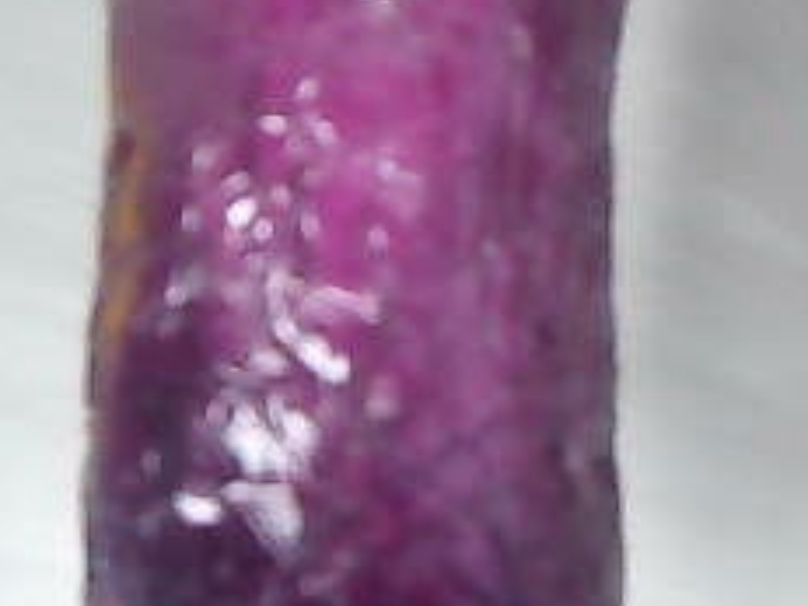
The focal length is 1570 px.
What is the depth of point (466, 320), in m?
0.094
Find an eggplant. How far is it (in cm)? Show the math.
Pixel: (365, 471)
Edge pixels: (89, 461), (617, 474)
Apparent size = sqrt((617 - 89)^2 + (474 - 461)^2) = 528 px
Real size ≈ 3.4 cm
Depth = focal length * real size / apparent size = 1570 * 3.4 / 528 = 10.1 cm
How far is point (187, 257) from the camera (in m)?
0.096
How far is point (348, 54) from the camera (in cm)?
9.2
